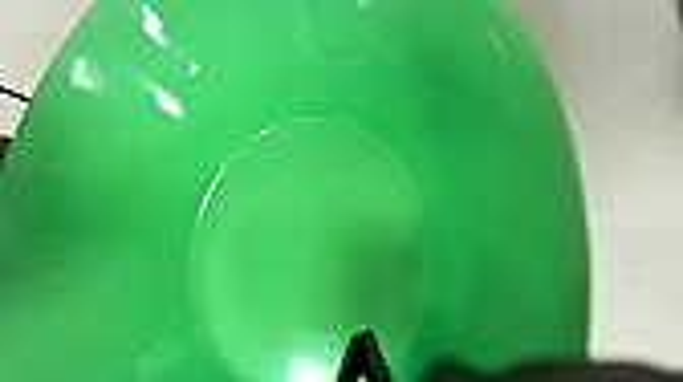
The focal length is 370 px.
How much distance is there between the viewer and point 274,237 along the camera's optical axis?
0.192 metres

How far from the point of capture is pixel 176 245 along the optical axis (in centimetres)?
20.1

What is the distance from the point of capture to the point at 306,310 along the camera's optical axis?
182 millimetres

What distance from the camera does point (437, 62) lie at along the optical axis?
0.109 m

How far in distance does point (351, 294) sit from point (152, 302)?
0.351 ft

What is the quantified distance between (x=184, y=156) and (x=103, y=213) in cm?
5.0

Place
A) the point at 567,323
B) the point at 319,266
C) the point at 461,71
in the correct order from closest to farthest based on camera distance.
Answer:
1. the point at 567,323
2. the point at 461,71
3. the point at 319,266

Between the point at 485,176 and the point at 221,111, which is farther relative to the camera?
the point at 221,111

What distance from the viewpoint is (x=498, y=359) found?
3.50 inches

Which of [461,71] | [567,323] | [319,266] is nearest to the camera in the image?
[567,323]

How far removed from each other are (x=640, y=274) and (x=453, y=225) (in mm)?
61

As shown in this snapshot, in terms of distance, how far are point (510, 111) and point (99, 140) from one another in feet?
0.633

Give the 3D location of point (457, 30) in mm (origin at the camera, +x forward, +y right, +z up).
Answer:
(94, 30, 41)

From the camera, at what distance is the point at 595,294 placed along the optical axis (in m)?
0.128

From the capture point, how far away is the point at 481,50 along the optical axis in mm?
88

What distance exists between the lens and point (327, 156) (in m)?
0.181

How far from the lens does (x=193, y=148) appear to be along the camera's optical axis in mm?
196

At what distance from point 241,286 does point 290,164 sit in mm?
70

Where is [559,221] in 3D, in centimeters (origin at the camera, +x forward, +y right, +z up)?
(8.2, 4.9, -0.7)

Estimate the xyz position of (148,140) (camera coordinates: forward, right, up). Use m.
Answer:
(0.193, -0.101, 0.027)

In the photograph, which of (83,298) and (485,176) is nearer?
(485,176)

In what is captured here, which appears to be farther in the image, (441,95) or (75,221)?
(75,221)
